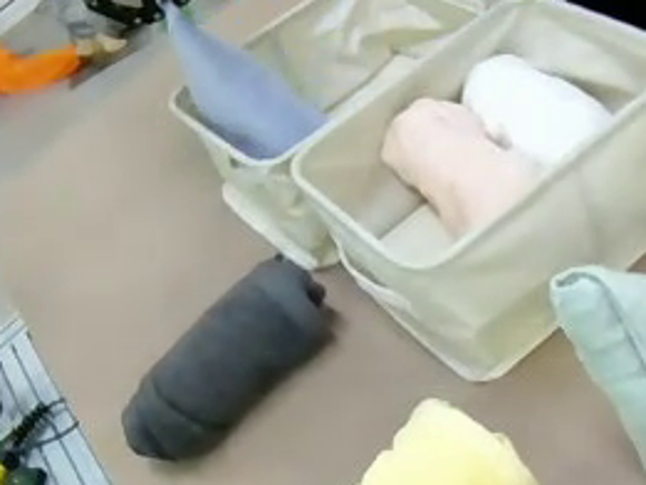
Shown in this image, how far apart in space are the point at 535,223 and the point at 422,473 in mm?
193

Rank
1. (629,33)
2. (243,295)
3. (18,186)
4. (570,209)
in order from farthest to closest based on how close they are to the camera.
(18,186) > (243,295) > (629,33) > (570,209)

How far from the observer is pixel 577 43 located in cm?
77.6

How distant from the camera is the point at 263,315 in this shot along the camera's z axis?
2.461 ft

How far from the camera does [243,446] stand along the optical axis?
0.750m

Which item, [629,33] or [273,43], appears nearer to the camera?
[629,33]

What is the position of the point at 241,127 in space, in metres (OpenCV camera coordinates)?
(-0.080, -0.114, 0.877)

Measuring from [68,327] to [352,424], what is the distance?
1.332ft

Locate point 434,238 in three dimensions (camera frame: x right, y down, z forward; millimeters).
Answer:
(101, -4, 813)

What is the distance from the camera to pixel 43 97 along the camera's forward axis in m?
3.539

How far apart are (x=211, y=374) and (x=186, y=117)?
0.911ft

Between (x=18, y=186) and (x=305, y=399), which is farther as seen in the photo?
(x=18, y=186)

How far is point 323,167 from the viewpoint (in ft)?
2.550

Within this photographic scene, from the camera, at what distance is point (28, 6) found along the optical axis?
4211mm

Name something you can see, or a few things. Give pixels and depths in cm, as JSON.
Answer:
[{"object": "light blue cone towel", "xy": [236, 92], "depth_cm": 86.7}, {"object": "white roll", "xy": [533, 107], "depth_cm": 74.1}, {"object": "dark grey roll", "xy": [226, 360], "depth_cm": 74.0}, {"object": "pale pink roll", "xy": [436, 154], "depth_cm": 76.3}]

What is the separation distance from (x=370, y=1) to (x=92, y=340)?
48.2 centimetres

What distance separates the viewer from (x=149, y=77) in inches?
50.81

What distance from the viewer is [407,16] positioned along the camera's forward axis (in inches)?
38.68
